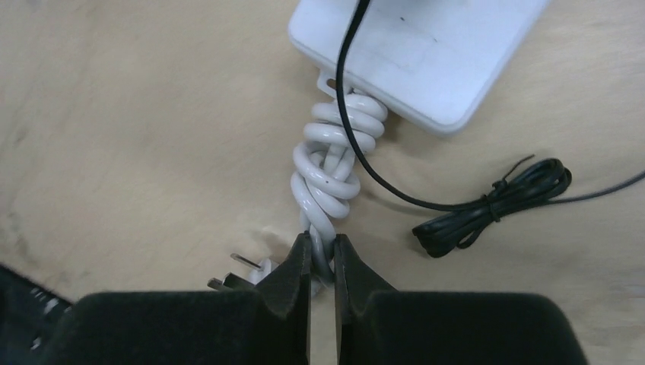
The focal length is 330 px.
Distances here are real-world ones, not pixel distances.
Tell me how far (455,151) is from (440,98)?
3.5 centimetres

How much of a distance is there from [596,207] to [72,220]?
0.28m

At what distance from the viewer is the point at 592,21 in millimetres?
128

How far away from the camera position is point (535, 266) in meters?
0.14

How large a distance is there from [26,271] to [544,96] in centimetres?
32.1

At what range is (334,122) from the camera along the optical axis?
13.5 centimetres

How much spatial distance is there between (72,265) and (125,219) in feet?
0.18

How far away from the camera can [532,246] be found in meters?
0.14

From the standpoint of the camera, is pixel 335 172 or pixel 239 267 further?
pixel 239 267

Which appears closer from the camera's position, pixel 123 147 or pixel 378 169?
pixel 378 169

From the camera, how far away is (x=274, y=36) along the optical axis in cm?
16.3

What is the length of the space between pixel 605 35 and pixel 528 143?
0.159 ft

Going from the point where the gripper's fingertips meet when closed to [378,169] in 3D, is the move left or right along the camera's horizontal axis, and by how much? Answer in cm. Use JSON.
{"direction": "right", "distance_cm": 2.5}

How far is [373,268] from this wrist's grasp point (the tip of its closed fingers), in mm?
28

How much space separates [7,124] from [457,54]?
0.909 ft

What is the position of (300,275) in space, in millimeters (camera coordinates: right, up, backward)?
(-9, -26, -99)

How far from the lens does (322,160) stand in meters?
0.15

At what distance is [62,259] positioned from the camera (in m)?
0.21

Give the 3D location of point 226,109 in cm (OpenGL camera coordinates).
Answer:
(-5.4, 4.1, -17.3)

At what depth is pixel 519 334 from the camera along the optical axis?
32 mm

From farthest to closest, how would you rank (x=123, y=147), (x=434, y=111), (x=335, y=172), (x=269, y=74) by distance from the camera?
(x=123, y=147), (x=269, y=74), (x=335, y=172), (x=434, y=111)

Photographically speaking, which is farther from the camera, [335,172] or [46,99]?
[46,99]

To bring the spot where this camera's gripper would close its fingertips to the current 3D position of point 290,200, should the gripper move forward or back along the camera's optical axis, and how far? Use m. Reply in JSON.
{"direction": "forward", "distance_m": 0.019}

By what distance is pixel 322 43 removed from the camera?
5.11 inches

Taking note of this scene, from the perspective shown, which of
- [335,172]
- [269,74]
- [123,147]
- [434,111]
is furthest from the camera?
[123,147]

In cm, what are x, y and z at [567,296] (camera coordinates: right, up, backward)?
(10.1, -4.6, -13.7)

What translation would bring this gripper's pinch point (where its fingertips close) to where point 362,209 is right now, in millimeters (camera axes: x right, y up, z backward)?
(18, 16, -9)
